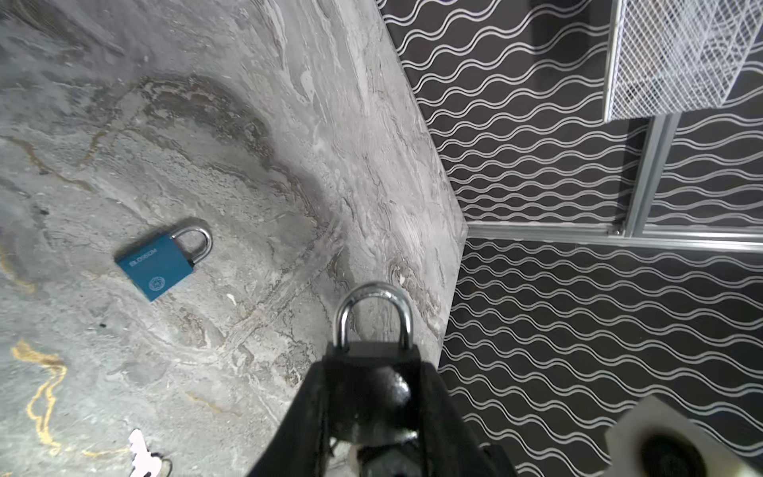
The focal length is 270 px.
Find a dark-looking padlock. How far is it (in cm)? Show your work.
Position in the image: (372, 370)
Endpoints: (325, 368), (420, 360)
Size in the image = sqrt((420 - 325)**2 + (368 - 360)**2) = 95 px
Physical size ~ 3.0 cm
Depth = focal length * physical size / size in the image = 270 * 3.0 / 95 = 8.5 cm
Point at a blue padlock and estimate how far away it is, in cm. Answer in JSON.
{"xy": [157, 265], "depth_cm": 20.3}
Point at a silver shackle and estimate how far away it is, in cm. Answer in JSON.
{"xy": [374, 289], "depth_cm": 9.4}
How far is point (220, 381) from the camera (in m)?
0.255
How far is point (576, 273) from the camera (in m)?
0.684
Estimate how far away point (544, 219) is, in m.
0.759
